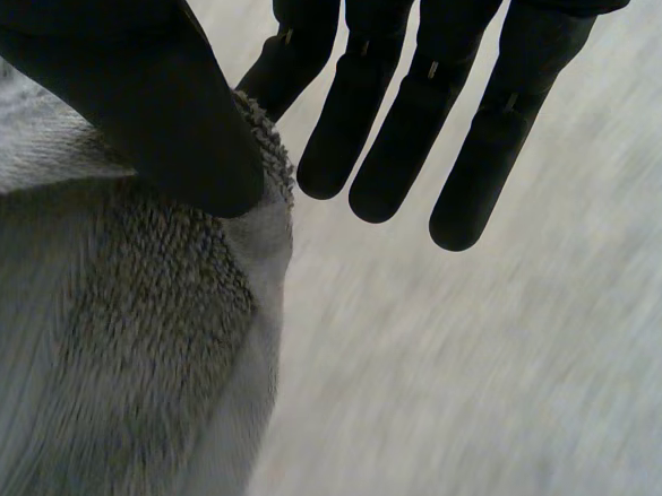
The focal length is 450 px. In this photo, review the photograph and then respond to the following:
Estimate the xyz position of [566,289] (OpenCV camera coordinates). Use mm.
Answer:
(289, 51, 556)

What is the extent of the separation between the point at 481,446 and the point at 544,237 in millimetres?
263

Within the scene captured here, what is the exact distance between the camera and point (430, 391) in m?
0.523

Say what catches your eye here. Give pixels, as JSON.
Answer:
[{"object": "towel", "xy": [105, 340]}]

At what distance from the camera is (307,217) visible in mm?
527

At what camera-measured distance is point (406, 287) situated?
0.530 meters

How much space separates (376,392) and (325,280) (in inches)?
5.56

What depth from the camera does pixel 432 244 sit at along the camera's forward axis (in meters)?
0.535

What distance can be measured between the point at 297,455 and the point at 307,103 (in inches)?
16.27

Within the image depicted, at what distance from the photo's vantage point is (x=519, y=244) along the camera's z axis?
55.2cm

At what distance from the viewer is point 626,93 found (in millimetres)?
617

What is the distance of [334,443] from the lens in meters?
0.510

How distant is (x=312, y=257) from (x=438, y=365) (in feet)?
0.633

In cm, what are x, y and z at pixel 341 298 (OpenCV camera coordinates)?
(1.2, 5.9, 52.4)

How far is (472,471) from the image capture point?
520 millimetres
